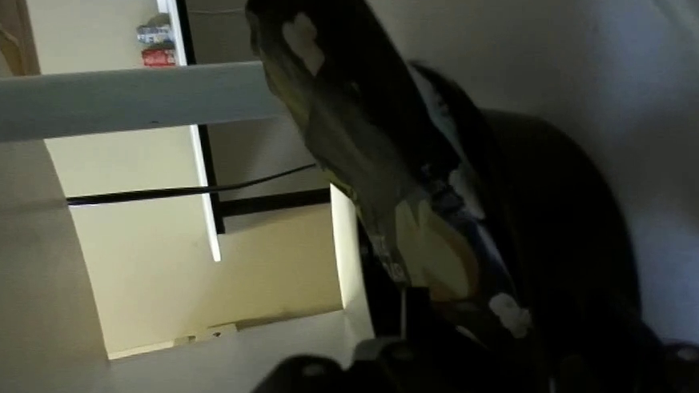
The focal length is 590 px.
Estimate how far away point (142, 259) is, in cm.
247.6
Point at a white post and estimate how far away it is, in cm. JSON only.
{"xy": [68, 104], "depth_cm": 30.1}
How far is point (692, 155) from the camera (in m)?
0.162
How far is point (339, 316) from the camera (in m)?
0.652
